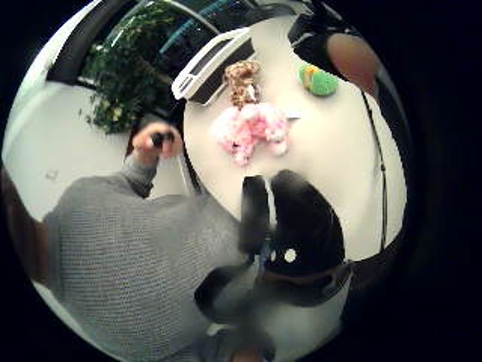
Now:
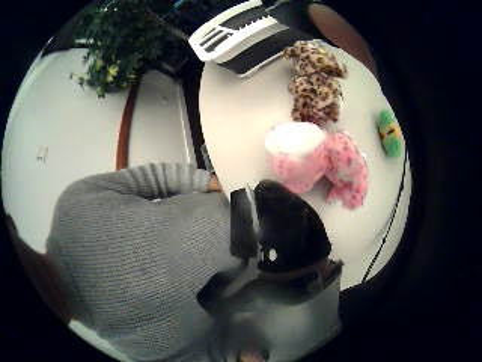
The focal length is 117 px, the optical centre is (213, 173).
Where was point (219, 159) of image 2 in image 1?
[202, 161]
